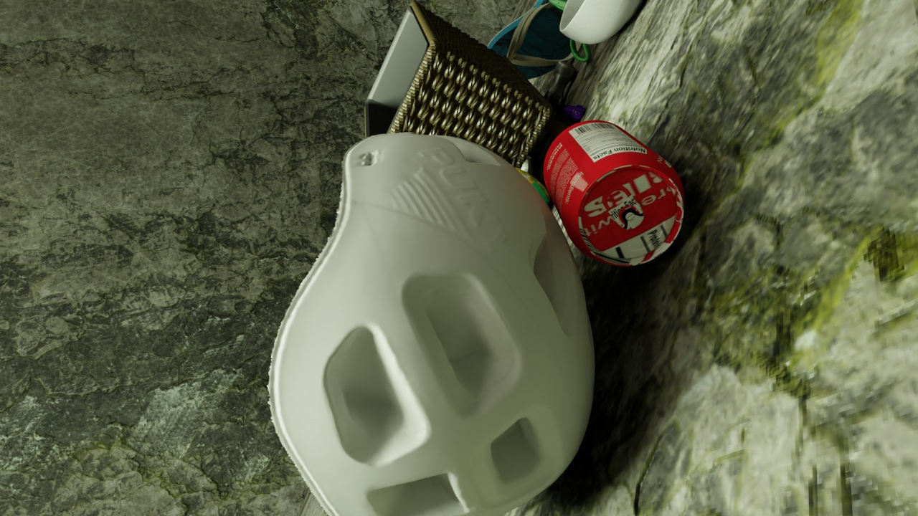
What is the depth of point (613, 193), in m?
0.414
